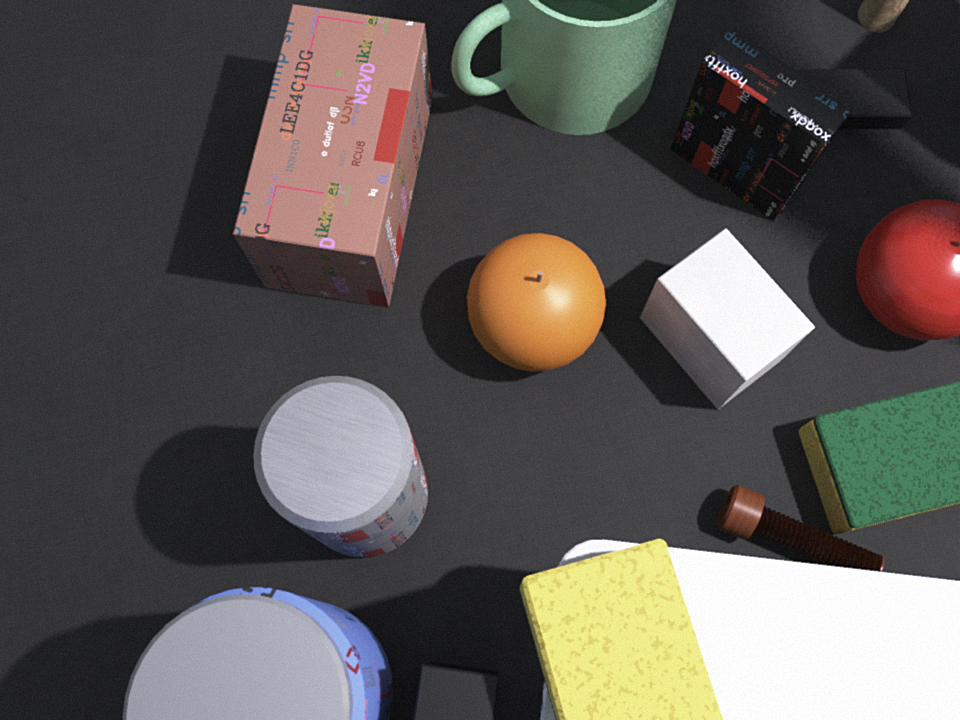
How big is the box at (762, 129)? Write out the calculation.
True span ~ 7.4 cm
Endpoints: (694, 83), (814, 165)
Span in the image = sqrt((814 - 694)**2 + (165 - 83)**2) = 145 px
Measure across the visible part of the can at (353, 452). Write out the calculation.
True span ~ 6.4 cm
Endpoints: (302, 529), (390, 398)
Span in the image = sqrt((390 - 302)**2 + (529 - 398)**2) = 158 px
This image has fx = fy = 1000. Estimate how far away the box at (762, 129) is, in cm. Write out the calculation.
Distance = focal length * true span / span in the image = 1000 * 7.4 / 145 = 51.0 cm
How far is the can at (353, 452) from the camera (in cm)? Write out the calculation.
Distance = focal length * true span / span in the image = 1000 * 6.4 / 158 = 40.5 cm
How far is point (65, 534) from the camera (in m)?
0.524
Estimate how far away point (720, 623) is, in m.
0.415
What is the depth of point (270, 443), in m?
0.413
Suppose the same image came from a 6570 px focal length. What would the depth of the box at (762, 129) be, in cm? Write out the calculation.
Distance = focal length * true span / span in the image = 6570 * 7.4 / 145 = 335.3 cm
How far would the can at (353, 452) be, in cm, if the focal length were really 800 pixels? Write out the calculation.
Distance = focal length * true span / span in the image = 800 * 6.4 / 158 = 32.4 cm
